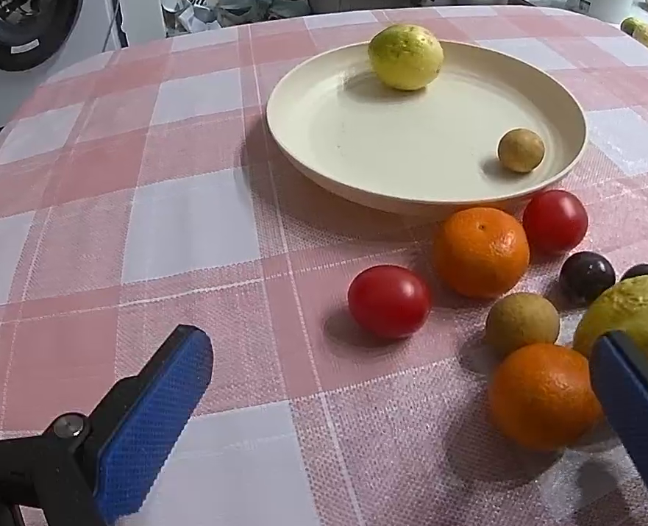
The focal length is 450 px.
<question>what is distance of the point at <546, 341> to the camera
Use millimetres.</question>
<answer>151</answer>
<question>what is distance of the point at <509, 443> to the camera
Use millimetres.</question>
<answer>147</answer>
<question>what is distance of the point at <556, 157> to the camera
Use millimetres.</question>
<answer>239</answer>
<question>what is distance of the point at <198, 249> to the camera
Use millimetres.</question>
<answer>226</answer>
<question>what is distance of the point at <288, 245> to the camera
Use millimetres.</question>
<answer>223</answer>
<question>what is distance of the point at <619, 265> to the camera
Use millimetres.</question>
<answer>190</answer>
